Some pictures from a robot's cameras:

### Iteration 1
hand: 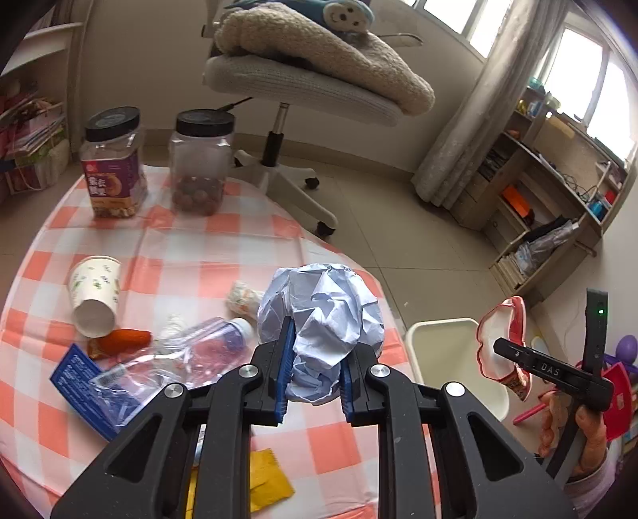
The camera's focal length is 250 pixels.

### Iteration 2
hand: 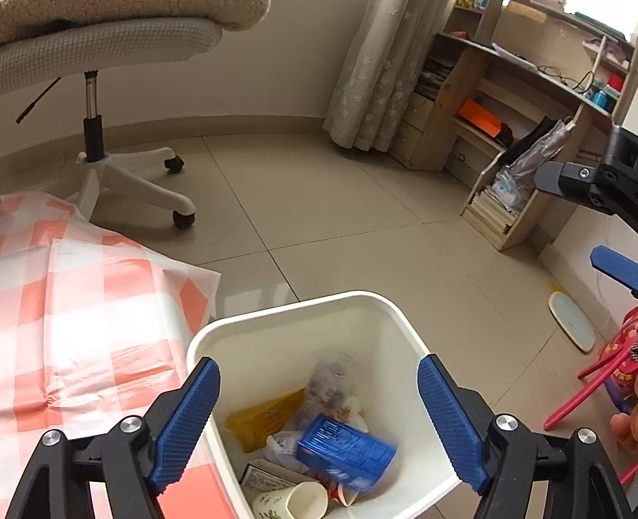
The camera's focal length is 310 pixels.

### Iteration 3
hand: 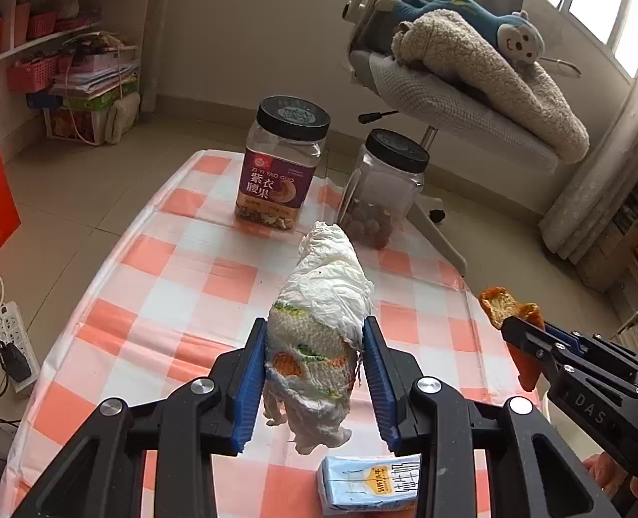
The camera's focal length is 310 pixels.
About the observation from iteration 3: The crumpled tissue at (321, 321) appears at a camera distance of 106 mm.
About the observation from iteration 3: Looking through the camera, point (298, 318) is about 107 mm away.
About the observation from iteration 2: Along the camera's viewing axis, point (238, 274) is 679 mm out.
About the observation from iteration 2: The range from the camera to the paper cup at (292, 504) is 294 mm.
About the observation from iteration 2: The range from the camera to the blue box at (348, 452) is 299 mm.
